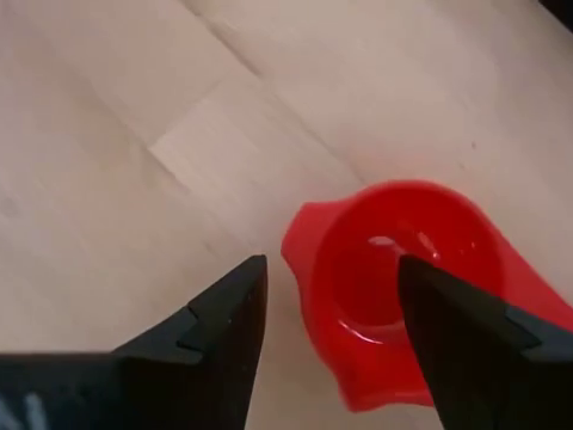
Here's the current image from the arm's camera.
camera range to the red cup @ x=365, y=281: 12.9 cm
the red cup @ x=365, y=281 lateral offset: Right: 1.2 cm
